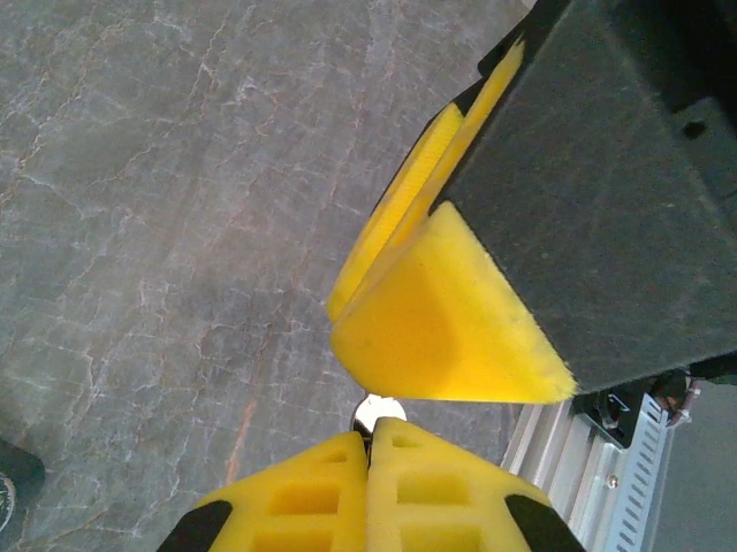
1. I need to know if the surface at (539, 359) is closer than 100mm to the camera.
Yes
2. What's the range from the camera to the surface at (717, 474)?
The z-distance from the camera to the surface at (717, 474) is 468mm.
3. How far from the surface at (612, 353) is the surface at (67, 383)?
The surface at (67, 383) and the surface at (612, 353) are 270mm apart.
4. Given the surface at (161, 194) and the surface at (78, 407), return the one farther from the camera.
Checking the surface at (161, 194) against the surface at (78, 407), the farther from the camera turns out to be the surface at (161, 194).
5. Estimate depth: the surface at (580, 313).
In this image, the depth of the surface at (580, 313) is roughly 62mm.
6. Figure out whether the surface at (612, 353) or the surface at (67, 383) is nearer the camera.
Looking at the surface at (67, 383) and the surface at (612, 353), what sits nearer the lens is the surface at (612, 353).
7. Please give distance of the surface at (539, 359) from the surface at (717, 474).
Measured point to point, the surface at (539, 359) and the surface at (717, 474) are 566mm apart.
